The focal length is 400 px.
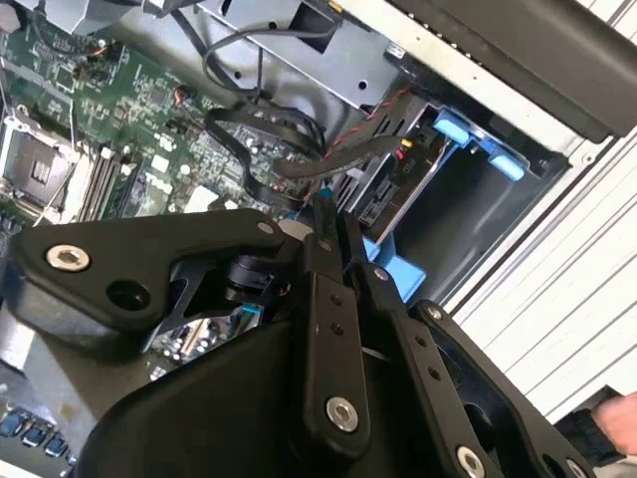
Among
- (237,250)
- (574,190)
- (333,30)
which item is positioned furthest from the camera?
(574,190)

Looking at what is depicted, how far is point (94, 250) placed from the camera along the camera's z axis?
7.3 centimetres

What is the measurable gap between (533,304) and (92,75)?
1.465 feet

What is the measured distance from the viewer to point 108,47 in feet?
0.992

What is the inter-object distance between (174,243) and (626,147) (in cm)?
37.0

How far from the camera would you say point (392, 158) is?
7.79 inches

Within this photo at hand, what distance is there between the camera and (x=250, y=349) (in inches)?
3.11

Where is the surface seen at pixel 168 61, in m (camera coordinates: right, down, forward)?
(-0.122, -0.145, 0.322)

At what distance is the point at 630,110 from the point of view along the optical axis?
156 millimetres

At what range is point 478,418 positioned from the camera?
0.319 ft

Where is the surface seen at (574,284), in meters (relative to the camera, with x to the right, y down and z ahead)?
(0.242, 0.044, 0.367)

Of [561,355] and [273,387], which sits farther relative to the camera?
[561,355]

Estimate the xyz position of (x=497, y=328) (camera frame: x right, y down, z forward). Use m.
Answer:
(0.182, 0.092, 0.396)

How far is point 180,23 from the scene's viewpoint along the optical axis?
29.6 cm

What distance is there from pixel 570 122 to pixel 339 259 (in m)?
0.119

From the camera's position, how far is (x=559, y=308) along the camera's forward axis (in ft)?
1.240

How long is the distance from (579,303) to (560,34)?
1.011ft

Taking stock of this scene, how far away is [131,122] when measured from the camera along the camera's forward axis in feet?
1.099

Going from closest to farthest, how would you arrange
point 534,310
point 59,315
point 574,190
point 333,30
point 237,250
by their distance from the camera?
point 59,315
point 237,250
point 333,30
point 574,190
point 534,310

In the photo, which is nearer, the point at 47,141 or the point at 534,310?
the point at 47,141

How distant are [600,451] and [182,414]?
0.699 metres

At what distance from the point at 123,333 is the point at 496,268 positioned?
180mm

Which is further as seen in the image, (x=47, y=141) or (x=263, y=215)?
(x=47, y=141)
